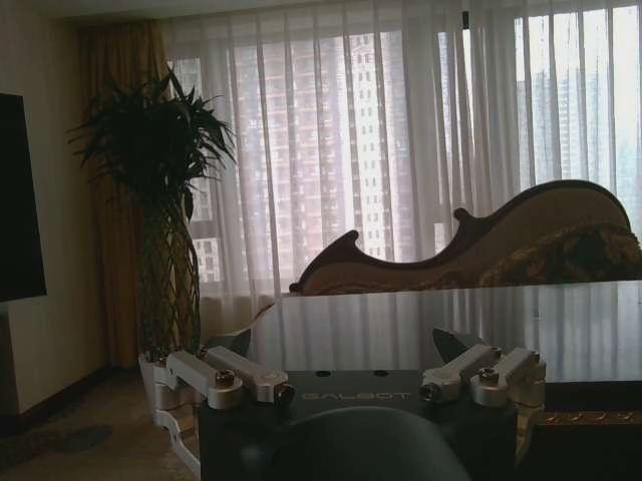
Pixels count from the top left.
**Question:** What depth does the camera see the spot at x=477, y=186 at (m)?
**Answer:** 2.56 m

**Question:** Find the distance between the spot at x=376, y=57 and the camera. Measure in m.
**Answer:** 2.54 m

**Question:** Determine whether the spot at x=622, y=285 is positioned farther from the camera than the spot at x=393, y=196. Return a boolean.
**Answer:** false

